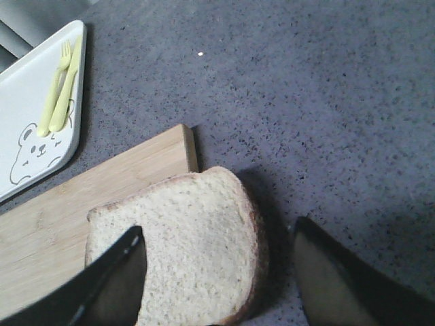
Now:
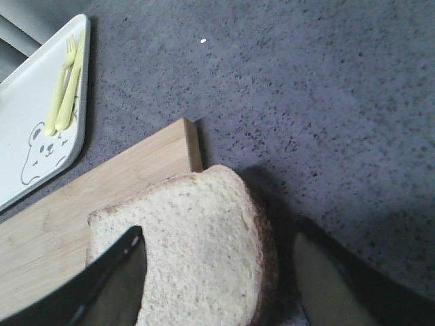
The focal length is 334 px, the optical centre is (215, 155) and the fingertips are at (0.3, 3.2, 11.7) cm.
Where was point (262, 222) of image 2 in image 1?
[256, 217]
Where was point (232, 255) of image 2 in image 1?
[229, 246]
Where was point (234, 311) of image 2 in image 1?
[230, 294]
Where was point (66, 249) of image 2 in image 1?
[61, 245]
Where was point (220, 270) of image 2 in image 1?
[218, 259]
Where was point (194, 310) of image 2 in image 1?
[193, 295]
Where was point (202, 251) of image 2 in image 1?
[201, 243]
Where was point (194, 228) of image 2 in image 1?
[194, 222]
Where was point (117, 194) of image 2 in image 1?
[116, 193]
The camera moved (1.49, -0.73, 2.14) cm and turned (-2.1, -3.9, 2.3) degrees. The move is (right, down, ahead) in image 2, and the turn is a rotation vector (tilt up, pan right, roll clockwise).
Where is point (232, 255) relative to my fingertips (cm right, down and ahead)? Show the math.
Match in image 1: (229, 246)
Lens distortion: small
With the camera's turn undone = (229, 246) rotated by (2.1, 3.9, -2.3) degrees = (255, 232)
Parallax in x = 255 - 232 = 23 px
Pixels from centre = 255 - 215 = 40 px
Depth = (focal length * move right - pixels from centre * move ahead) / parallax = (334 * 1.49 - 40 * 2.14) / 23 = (497.66 - 85.6) / 23 = 412.06 / 23 = 17.9 cm
Right of the camera = (x - centre x) * depth / focal length = (232 - 215) * 17.9 / 334 = 0.9 cm
Down from the camera = (y - centre y) * depth / focal length = (255 - 155) * 17.9 / 334 = 5.4 cm
Offset = (right, down, depth) - fingertips = (0.9, 5.4, 17.9) - (0.3, 3.2, 11.7) = (0.6, 2.2, 6.2) cm
Between the fingers? no
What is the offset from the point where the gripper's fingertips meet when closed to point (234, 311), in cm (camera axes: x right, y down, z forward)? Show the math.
Match in image 1: (230, 294)
Lens distortion: small
With the camera's turn undone = (230, 294) rotated by (2.1, 3.9, -2.3) degrees = (258, 279)
Parallax in y = 279 - 311 = -32 px
Pixels from centre = 279 - 155 = 124 px
Depth = (focal length * move down - pixels from centre * move ahead) / parallax = (334 * (-0.73) - 124 * 2.14) / (-32) = (-243.82 - 265.36) / (-32) = -509.18 / (-32) = 15.9 cm
Right of the camera = (x - centre x) * depth / focal length = (234 - 215) * 15.9 / 334 = 0.9 cm
Down from the camera = (y - centre y) * depth / focal length = (311 - 155) * 15.9 / 334 = 7.4 cm
Offset = (right, down, depth) - fingertips = (0.9, 7.4, 15.9) - (0.3, 3.2, 11.7) = (0.6, 4.2, 4.2) cm
Between the fingers? no
